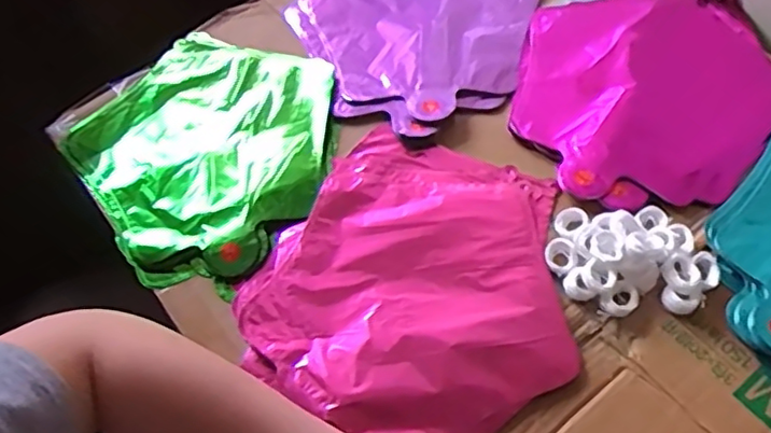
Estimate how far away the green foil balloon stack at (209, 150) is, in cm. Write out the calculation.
Edge pixels: (102, 214), (332, 65)
Actual size ≈ 24.5 cm
Apparent size = √((332 - 102)² + (214 - 65)²) = 274 px
Focal length ≈ 660 px
Depth = focal length · actual size / apparent size = 660 · 24.5 / 274 = 59.0 cm
